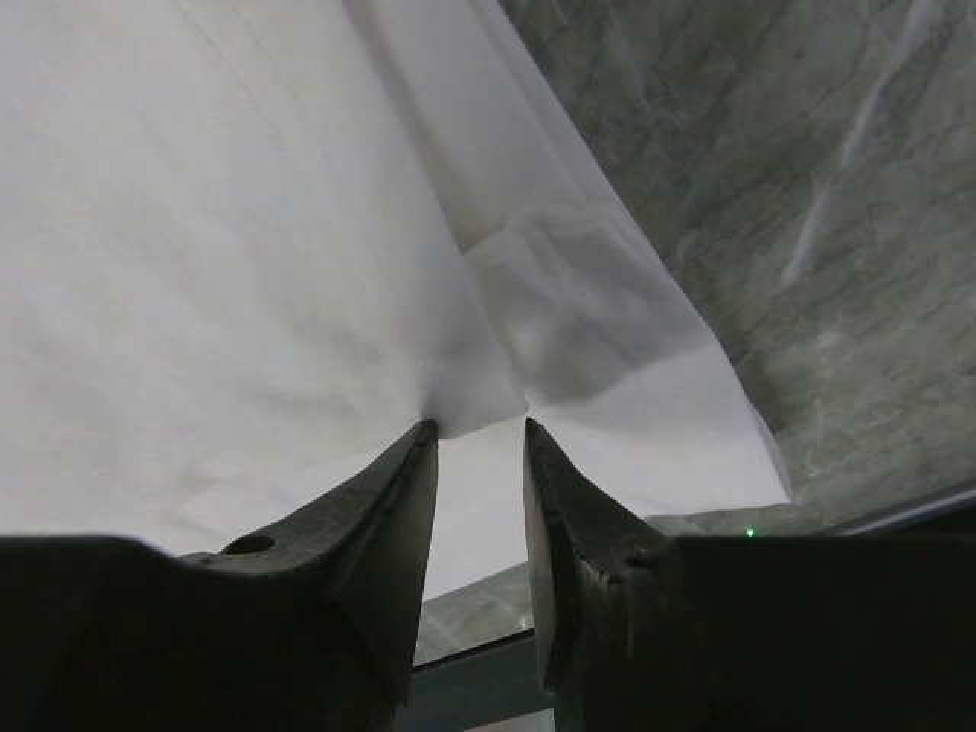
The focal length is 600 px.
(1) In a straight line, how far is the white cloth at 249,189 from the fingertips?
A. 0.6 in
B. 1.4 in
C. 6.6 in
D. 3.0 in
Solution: D.
